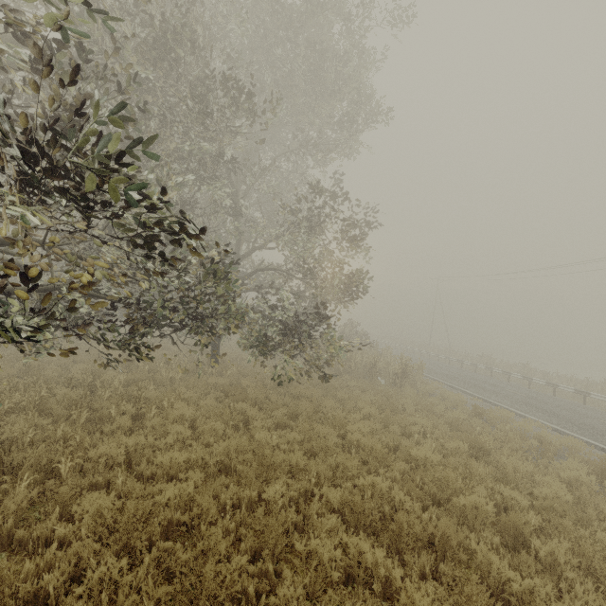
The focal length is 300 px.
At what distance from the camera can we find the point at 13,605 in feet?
10.1

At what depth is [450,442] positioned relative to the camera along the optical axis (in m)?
9.07

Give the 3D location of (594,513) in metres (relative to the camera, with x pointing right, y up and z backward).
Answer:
(5.33, -3.85, -5.54)

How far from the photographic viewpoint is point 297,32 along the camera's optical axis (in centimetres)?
1105

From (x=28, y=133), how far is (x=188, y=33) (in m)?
7.60

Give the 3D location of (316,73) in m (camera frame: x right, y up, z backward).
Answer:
(0.54, 9.06, -11.95)

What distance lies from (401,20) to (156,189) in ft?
45.2

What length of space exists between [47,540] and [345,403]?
29.9ft

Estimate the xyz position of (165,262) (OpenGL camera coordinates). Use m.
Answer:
(-1.73, 0.51, -3.81)

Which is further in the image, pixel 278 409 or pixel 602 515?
pixel 278 409

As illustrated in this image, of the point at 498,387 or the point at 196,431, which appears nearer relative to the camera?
the point at 196,431

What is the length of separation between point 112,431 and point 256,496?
426 cm

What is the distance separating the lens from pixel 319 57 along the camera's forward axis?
1167 cm

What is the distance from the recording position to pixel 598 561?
4.63m

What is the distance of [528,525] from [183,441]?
23.0 ft

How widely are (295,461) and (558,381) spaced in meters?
28.1

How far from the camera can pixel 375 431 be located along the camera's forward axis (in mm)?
9156

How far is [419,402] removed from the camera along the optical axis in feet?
43.9

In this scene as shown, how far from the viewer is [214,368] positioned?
44.7 feet

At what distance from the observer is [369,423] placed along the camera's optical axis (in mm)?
9078

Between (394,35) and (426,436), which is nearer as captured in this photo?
(426,436)

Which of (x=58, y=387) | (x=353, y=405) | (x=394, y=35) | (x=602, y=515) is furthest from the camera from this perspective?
(x=394, y=35)

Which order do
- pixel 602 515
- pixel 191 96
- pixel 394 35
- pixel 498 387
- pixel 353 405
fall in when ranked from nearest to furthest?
pixel 602 515
pixel 191 96
pixel 353 405
pixel 394 35
pixel 498 387
